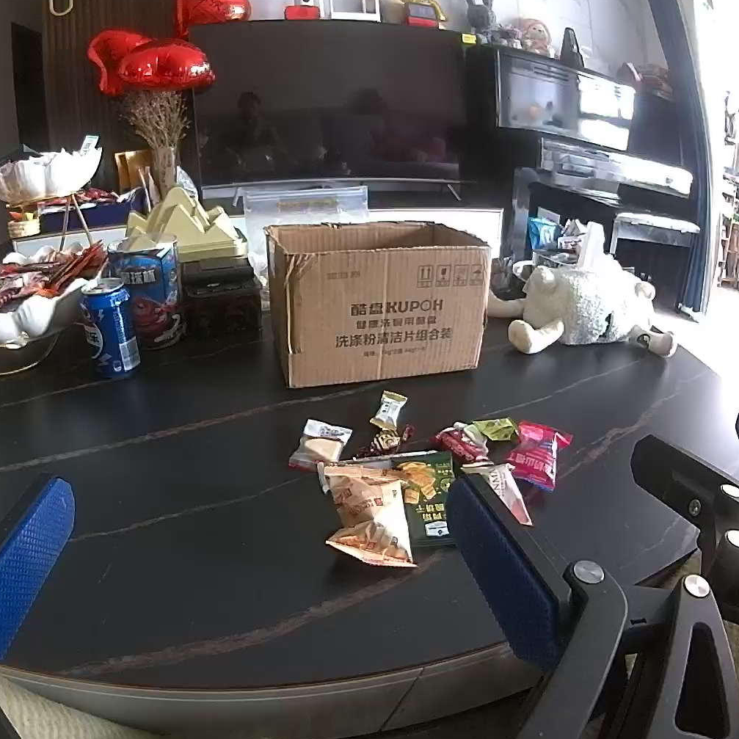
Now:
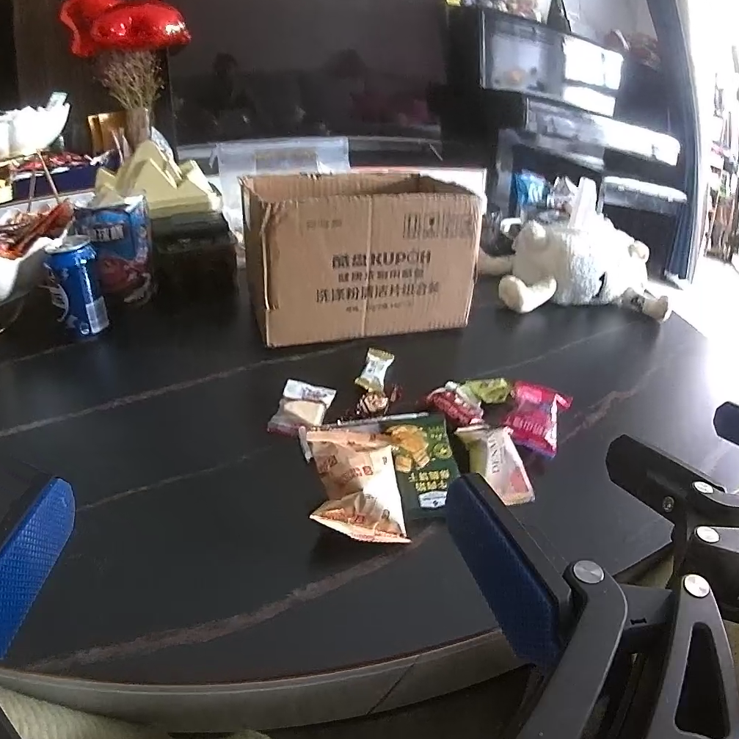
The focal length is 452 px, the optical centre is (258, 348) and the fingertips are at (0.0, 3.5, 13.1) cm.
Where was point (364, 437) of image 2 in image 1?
[376, 472]
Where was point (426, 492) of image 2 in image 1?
[431, 522]
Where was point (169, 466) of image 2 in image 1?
[196, 496]
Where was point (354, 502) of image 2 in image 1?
[365, 530]
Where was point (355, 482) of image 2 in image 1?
[367, 512]
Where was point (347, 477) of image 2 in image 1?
[360, 507]
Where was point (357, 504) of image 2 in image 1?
[369, 532]
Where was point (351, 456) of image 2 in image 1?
[364, 488]
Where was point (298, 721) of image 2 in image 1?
[311, 735]
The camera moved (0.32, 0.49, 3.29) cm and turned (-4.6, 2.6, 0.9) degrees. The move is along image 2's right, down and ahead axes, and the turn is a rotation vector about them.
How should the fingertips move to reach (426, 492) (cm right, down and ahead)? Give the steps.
Same point in image 1: (431, 522)
Lens distortion: too large to triangulate
Depth by eye ≈ 27.9 cm
Right of the camera ≈ 11.3 cm
Down from the camera ≈ 9.8 cm
From the fingertips = (right, down, depth) - fingertips = (11.3, 9.8, 27.9) - (0.0, 3.5, 13.1) = (11.3, 6.3, 14.8) cm
Between the fingers? no
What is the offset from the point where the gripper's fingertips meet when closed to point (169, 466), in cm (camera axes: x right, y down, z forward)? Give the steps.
Same point in image 1: (196, 496)
Lens distortion: too large to triangulate
Depth by eye ≈ 33.2 cm
Right of the camera ≈ -6.8 cm
Down from the camera ≈ 9.0 cm
From the fingertips = (right, down, depth) - fingertips = (-6.8, 9.0, 33.2) - (0.0, 3.5, 13.1) = (-6.8, 5.5, 20.1) cm
Between the fingers? no
